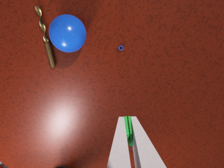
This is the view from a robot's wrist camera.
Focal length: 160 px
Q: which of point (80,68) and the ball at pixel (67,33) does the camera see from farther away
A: point (80,68)
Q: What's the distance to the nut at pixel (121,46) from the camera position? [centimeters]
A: 33.2 centimeters
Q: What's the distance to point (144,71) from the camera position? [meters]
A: 0.362 meters
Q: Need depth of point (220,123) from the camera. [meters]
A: 0.428 meters
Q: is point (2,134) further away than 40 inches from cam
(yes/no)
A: no
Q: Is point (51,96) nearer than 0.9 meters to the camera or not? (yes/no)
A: yes
